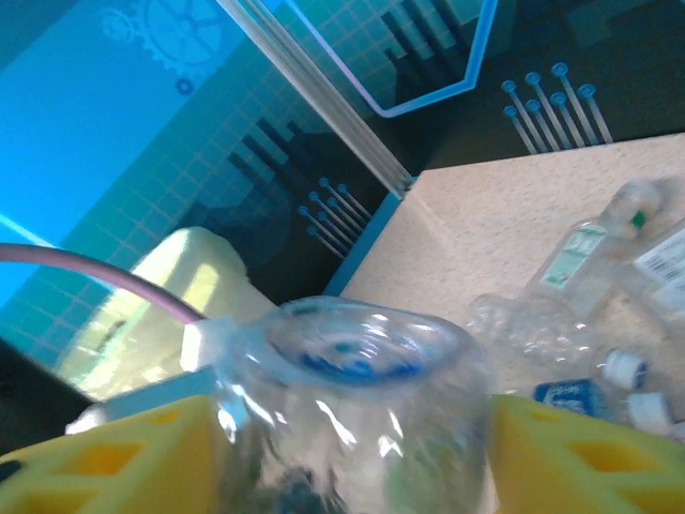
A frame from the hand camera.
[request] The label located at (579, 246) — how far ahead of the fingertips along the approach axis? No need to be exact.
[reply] 31cm.
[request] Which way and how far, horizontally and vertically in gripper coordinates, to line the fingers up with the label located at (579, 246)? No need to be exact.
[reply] Right: 23cm, down: 10cm.
